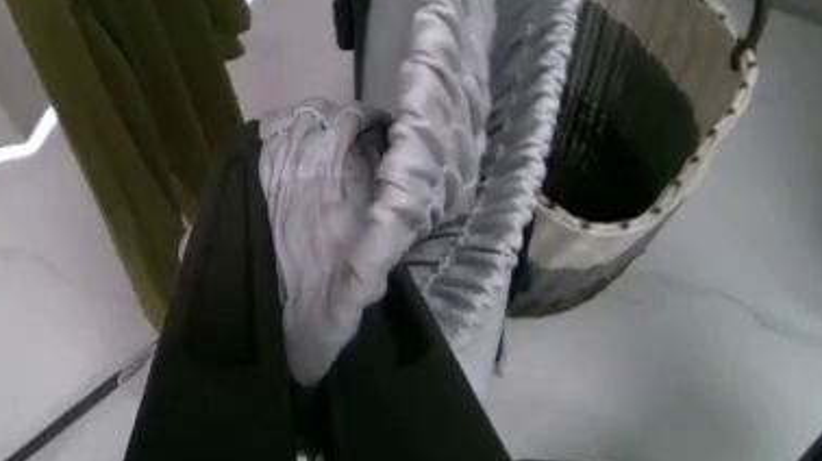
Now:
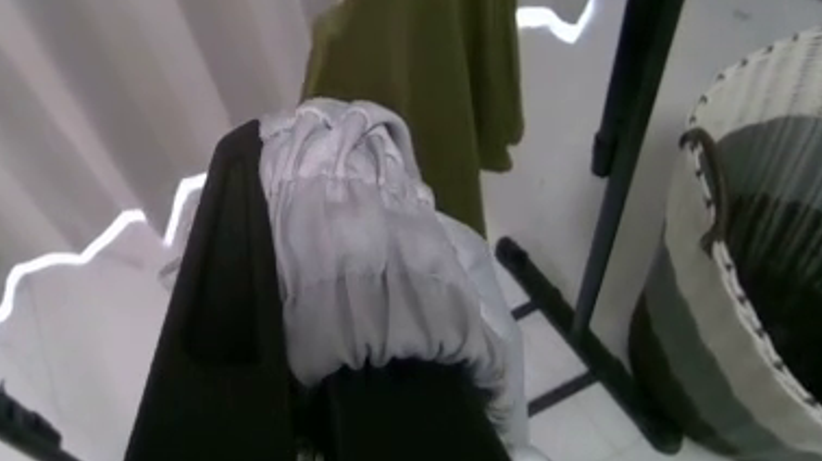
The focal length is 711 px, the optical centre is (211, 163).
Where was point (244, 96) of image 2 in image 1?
[2, 59]
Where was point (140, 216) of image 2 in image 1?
out of view
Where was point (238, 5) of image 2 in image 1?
out of view
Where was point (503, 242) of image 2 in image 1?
hidden
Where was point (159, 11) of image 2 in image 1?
out of view
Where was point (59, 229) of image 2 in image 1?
out of view
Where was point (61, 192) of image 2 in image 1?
out of view
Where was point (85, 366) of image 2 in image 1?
out of view
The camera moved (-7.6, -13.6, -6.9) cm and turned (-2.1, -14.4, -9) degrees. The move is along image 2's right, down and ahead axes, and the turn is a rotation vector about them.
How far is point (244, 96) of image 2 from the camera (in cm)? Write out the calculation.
In image 1: (2, 59)
Lens distortion: small
Without the rotation = (2, 59) rotated by (2.1, 14.4, 9) degrees = (205, 20)
Shift in y = 20 - 96 = -76 px
Pixels from centre = 20 - 163 = -143 px
Depth = (focal length * move down - pixels from centre * move ahead) / shift = (711 * (-13.6) - (-143) * (-6.9)) / (-76) = (-9669.6 - 986.7) / (-76) = -10656.3 / (-76) = 140.2 cm
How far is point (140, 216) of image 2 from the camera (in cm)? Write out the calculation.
In image 1: out of view, so can't triangulate
Estimated depth ≈ 151.3 cm
